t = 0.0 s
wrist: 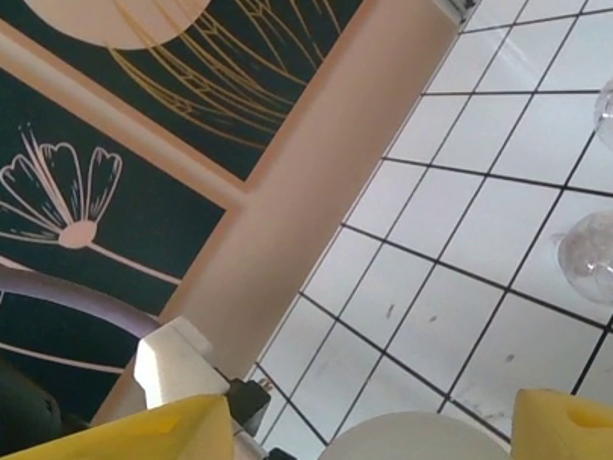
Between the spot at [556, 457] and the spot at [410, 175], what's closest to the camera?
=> spot at [556, 457]
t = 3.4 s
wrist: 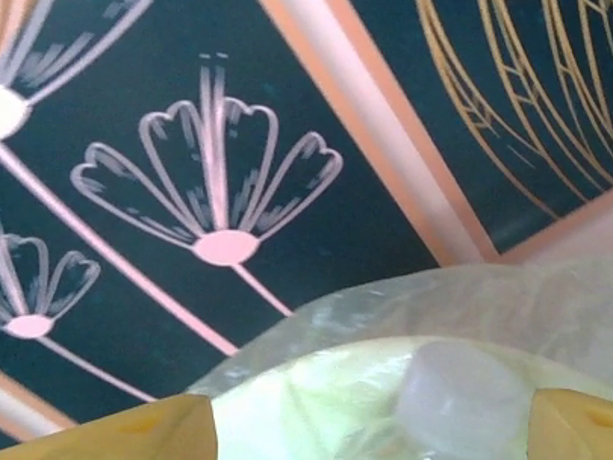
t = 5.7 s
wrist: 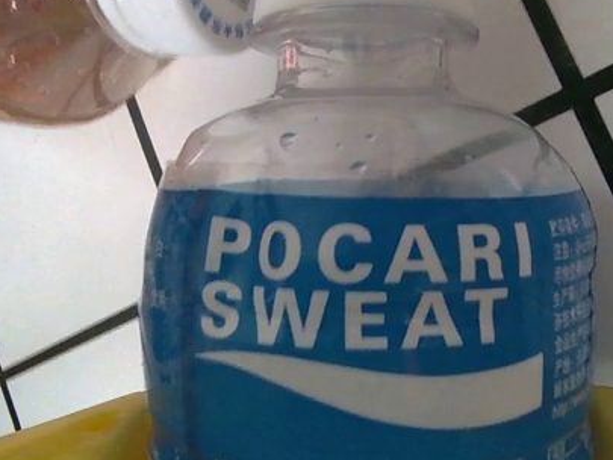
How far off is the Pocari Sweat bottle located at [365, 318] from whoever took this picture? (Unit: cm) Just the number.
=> 6.2
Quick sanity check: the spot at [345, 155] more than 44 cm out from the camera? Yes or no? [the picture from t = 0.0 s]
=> Yes.
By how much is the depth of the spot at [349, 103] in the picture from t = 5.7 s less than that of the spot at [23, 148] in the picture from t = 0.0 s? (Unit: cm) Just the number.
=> 60.4
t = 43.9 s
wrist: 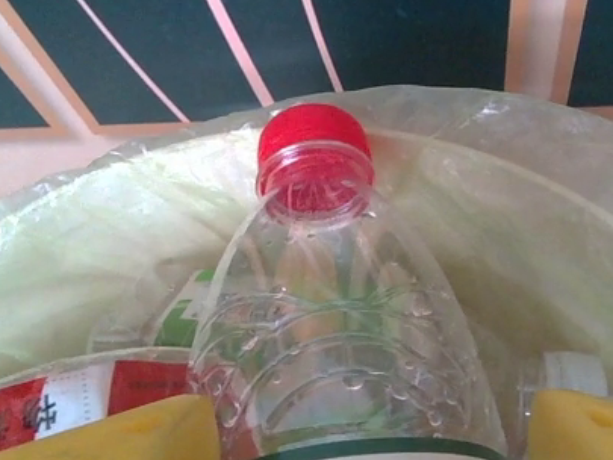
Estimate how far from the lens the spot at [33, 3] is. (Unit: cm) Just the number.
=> 38.2
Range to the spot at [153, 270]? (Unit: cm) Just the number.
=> 21.3
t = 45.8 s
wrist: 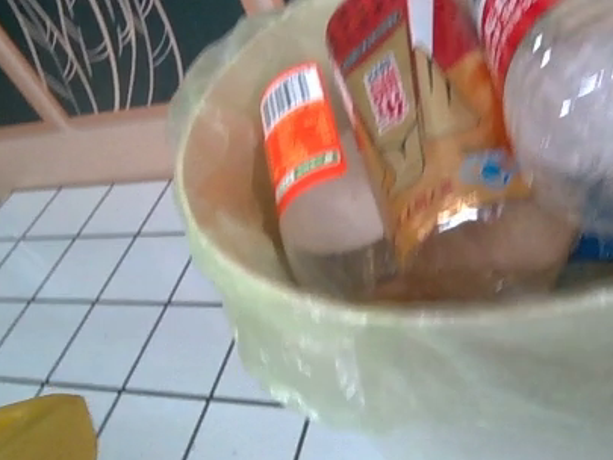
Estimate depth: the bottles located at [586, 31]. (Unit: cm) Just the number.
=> 14.3
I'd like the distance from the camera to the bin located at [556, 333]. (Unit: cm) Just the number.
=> 14.6
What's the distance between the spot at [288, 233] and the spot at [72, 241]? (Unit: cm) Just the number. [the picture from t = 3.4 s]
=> 14.1
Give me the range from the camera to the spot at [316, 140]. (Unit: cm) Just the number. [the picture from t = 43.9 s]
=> 15.1
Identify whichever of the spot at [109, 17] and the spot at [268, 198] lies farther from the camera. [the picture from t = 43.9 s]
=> spot at [109, 17]
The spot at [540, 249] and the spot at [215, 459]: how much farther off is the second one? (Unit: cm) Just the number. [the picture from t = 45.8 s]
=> 32.2
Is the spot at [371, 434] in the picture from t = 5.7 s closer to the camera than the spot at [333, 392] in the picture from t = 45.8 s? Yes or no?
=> Yes.
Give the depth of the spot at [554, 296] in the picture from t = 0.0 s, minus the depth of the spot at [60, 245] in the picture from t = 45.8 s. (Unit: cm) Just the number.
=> -35.5
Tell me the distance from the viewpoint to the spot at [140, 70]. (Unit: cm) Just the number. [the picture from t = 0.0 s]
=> 70.9
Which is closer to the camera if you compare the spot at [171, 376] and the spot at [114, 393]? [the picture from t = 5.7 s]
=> spot at [171, 376]
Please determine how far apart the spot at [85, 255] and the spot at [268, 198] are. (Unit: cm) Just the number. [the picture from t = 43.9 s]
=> 9.1
